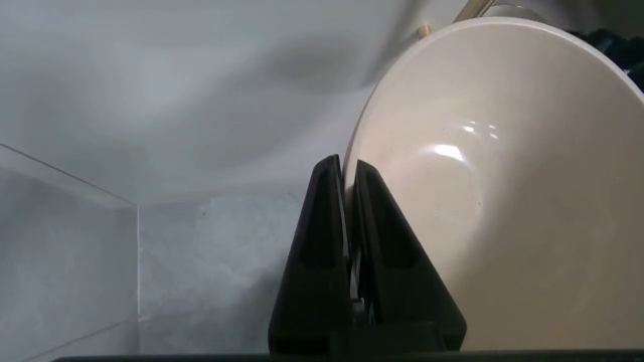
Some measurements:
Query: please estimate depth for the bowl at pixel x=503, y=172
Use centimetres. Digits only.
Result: 15.8
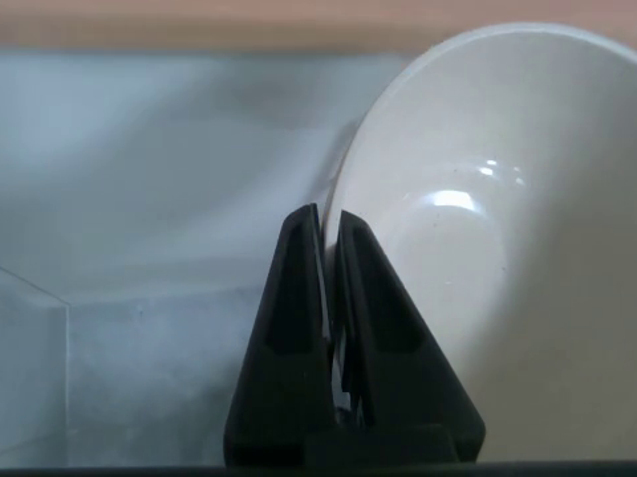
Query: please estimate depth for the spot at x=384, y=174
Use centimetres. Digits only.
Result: 14.2
